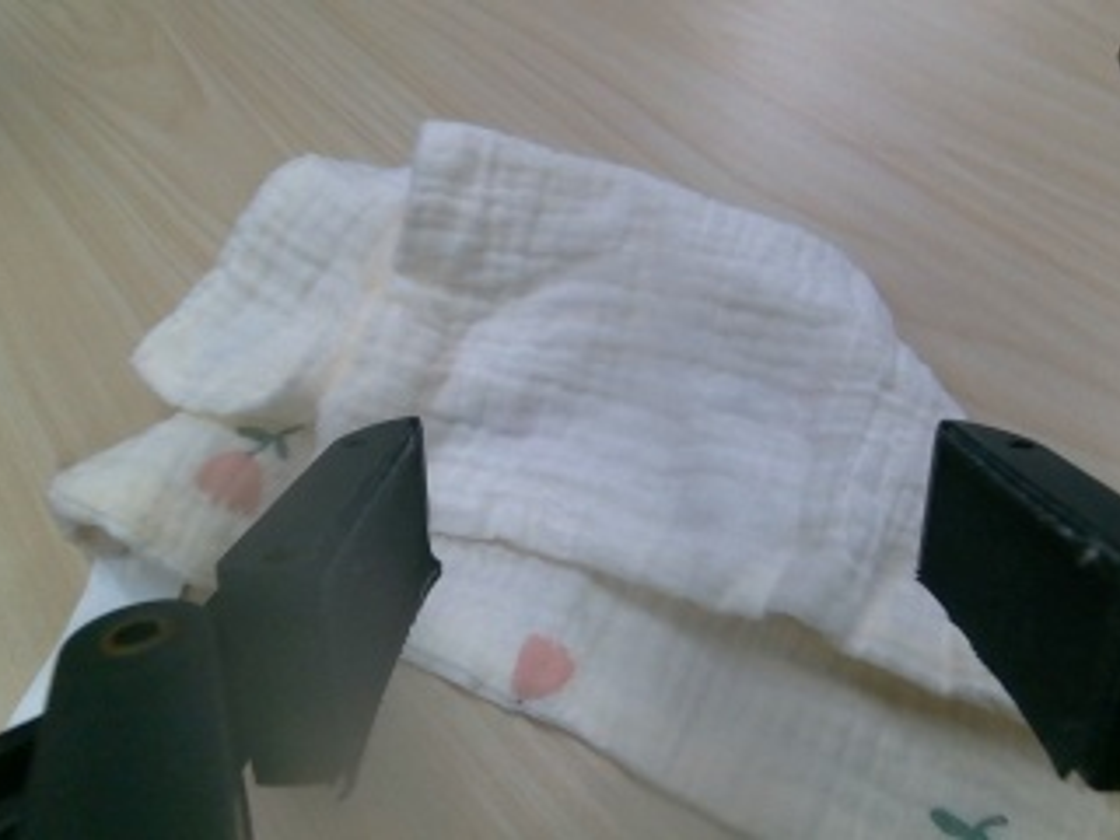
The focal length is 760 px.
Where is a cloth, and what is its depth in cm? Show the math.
Location: (652, 369)
Edge pixels: (560, 726), (779, 226)
Span in the image = sqrt((779 - 560)^2 + (726 - 226)^2) = 546 px
Real span ≈ 13.6 cm
Depth = focal length * real span / span in the image = 760 * 13.6 / 546 = 18.9 cm
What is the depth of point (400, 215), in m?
0.206
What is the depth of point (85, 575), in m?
0.202
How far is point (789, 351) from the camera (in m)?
0.190
